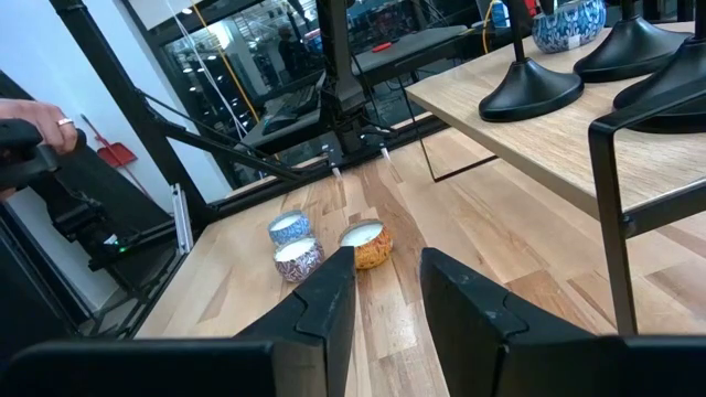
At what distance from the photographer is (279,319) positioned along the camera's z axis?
0.063 metres

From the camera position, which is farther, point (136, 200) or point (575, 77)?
point (136, 200)

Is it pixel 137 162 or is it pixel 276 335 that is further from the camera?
pixel 137 162

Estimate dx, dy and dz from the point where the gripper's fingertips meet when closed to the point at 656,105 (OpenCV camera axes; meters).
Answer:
(0.084, -0.049, 0.004)

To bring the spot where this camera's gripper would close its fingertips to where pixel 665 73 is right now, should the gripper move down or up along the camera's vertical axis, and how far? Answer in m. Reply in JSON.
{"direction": "up", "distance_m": 0.080}

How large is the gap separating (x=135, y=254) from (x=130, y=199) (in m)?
2.365

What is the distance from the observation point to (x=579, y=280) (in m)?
0.292

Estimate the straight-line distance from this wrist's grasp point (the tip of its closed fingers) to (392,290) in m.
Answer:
0.271

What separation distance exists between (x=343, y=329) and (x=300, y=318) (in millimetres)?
16

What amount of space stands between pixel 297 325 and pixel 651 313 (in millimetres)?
287

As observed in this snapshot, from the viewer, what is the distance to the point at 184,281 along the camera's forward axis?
0.575m

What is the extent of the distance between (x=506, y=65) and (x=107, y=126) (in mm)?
3950

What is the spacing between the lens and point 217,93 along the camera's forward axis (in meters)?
3.607

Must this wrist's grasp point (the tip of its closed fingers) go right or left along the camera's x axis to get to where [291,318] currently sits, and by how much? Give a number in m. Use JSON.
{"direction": "left", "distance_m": 0.023}

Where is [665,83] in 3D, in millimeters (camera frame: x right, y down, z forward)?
(145, -56, 168)

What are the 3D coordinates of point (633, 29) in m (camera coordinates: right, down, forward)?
(0.181, -0.113, 0.234)

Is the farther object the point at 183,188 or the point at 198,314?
the point at 183,188

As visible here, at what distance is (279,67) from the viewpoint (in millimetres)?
3540

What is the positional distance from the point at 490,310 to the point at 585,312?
0.827 ft

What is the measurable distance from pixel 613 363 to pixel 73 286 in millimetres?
3579

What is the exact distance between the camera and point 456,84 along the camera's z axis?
400 mm

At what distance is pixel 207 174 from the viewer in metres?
3.013

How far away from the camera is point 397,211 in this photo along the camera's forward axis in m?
0.513

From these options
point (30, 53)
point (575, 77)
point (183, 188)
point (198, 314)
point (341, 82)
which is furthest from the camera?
point (30, 53)

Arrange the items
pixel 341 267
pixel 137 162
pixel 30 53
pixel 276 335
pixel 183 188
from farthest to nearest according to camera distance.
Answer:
pixel 137 162
pixel 30 53
pixel 183 188
pixel 341 267
pixel 276 335

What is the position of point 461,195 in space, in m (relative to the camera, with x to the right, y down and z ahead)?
(0.137, -0.006, 0.483)

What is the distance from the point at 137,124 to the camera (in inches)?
26.58
